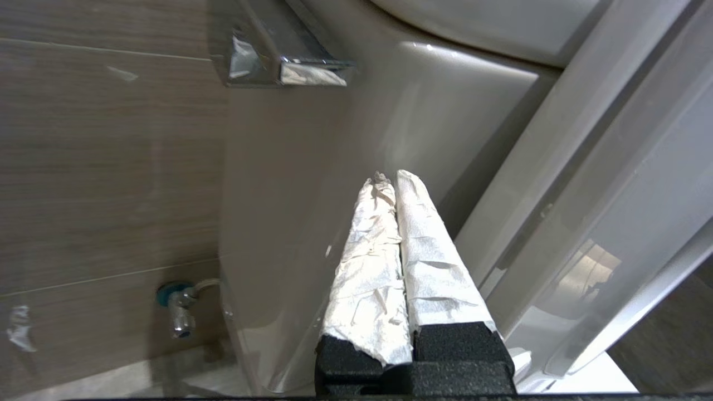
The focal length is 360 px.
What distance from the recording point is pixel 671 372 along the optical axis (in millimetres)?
1017

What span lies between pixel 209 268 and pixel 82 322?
0.187 meters

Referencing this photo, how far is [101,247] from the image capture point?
43.6cm

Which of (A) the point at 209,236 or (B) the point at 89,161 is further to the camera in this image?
(A) the point at 209,236

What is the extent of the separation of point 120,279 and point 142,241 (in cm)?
8.1

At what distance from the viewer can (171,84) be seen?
0.334 metres

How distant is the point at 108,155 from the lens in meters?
0.351

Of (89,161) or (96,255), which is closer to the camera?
(89,161)

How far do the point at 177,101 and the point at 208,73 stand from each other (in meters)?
0.041

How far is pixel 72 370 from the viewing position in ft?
1.947

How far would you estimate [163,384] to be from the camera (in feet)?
2.163

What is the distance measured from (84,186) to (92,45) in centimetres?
15.4

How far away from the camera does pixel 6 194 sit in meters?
0.330

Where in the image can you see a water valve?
[179, 308]

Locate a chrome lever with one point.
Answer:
(289, 61)

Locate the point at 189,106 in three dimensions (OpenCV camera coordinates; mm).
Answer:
(-170, -103, 360)

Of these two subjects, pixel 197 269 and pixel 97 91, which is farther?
pixel 197 269

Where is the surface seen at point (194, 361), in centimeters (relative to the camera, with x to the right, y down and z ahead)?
(-32.6, 30.6, 71.6)

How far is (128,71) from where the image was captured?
30.3 cm
